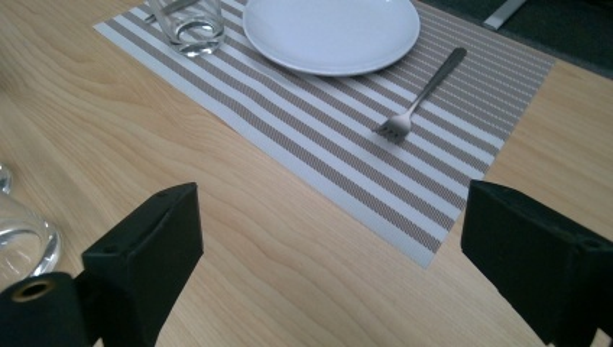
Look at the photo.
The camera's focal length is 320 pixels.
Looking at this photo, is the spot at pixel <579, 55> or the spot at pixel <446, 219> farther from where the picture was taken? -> The spot at pixel <579, 55>.
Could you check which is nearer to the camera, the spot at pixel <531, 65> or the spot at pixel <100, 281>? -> Pretty sure it's the spot at pixel <100, 281>.
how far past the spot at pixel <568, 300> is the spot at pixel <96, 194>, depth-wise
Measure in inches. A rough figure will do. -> Roughly 8 inches.
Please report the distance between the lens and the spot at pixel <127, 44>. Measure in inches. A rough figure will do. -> It's 14 inches away.
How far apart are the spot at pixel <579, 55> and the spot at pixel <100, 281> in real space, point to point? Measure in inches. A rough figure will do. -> It comes to 71 inches.
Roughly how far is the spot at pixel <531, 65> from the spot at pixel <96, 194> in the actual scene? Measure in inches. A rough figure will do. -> The distance is about 18 inches.
